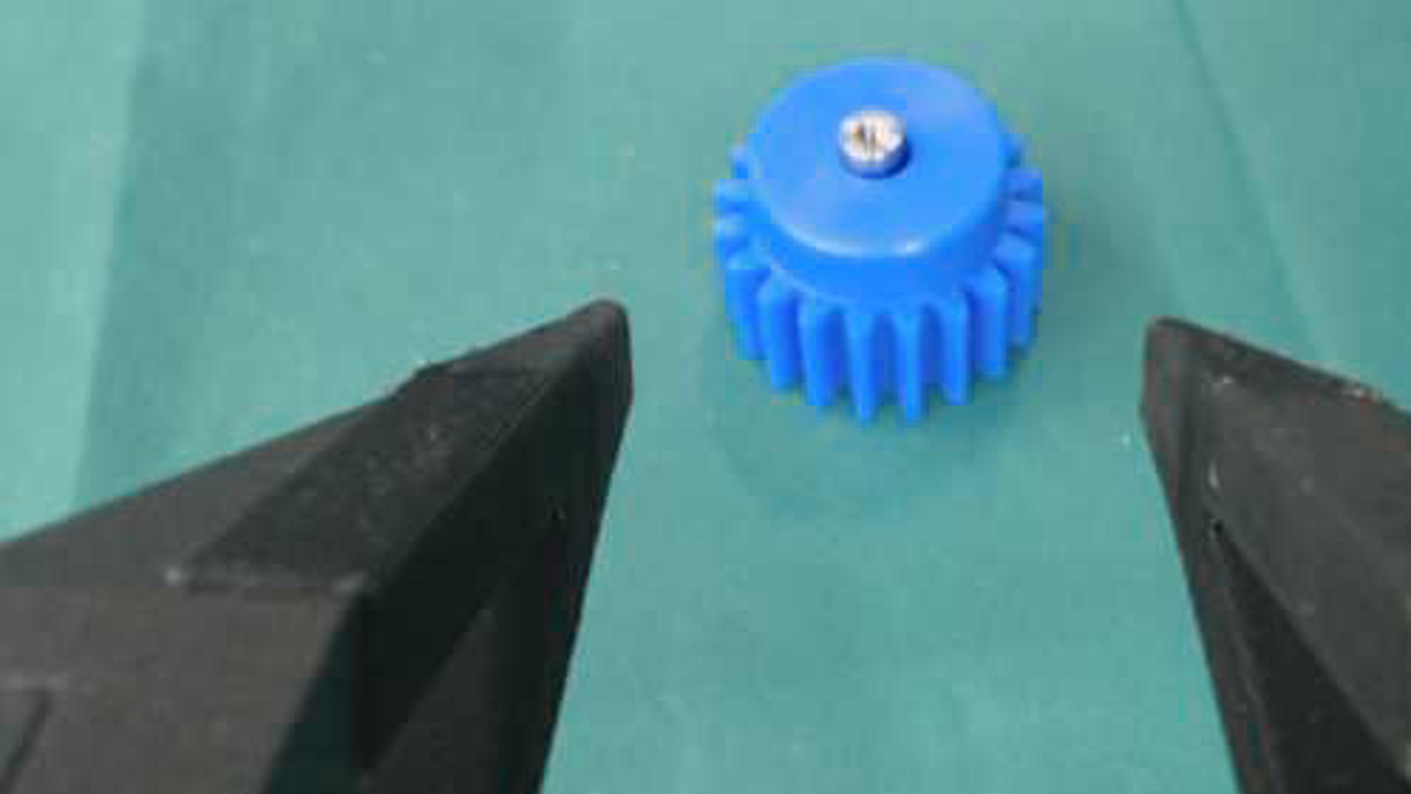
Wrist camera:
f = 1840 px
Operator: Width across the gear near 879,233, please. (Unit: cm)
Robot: Approximately 6.3 centimeters
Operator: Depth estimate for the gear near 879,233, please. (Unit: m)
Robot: Approximately 0.332 meters
